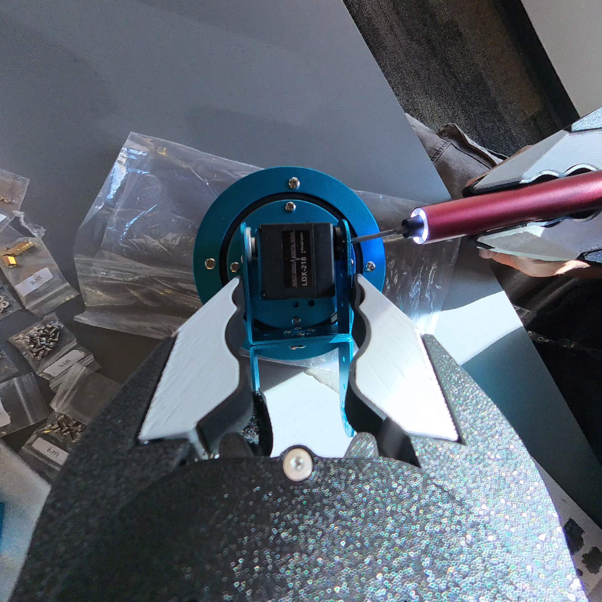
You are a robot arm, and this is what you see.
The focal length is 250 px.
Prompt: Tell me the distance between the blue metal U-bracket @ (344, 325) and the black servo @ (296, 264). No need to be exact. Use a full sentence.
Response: Taking depth into account, the blue metal U-bracket @ (344, 325) and the black servo @ (296, 264) are 0.04 m apart.

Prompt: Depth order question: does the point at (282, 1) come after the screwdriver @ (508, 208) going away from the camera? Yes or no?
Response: yes

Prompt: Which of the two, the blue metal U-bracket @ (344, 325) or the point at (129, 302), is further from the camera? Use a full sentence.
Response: Of the blue metal U-bracket @ (344, 325) and the point at (129, 302), the one farther from the camera is the point at (129, 302).

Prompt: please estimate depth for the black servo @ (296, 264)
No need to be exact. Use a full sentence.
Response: Seen from the camera, the black servo @ (296, 264) lies at a depth of 0.13 m.

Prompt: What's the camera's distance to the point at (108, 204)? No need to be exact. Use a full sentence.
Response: The camera is separated from the point at (108, 204) by 0.21 m.

